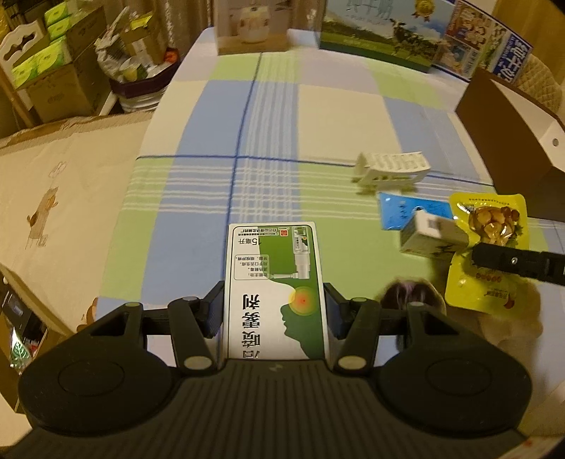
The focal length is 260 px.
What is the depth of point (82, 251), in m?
0.499
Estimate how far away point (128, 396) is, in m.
0.042
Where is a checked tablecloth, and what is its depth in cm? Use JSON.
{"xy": [219, 141], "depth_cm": 30.6}
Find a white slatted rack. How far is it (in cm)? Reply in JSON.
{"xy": [390, 170], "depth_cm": 25.0}
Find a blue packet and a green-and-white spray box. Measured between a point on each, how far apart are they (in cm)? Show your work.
Blue packet: pixel (406, 208), depth ≈ 27.1 cm
Green-and-white spray box: pixel (277, 293), depth ≈ 13.7 cm
Difference across the image ≈ 15.5 cm
Depth difference = 27.1 - 13.7 = 13.4 cm
Distance = sqrt(difference across the image^2 + depth difference^2) = sqrt(15.5^2 + 13.4^2) = 20.5 cm
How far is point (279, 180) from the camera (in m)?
0.283
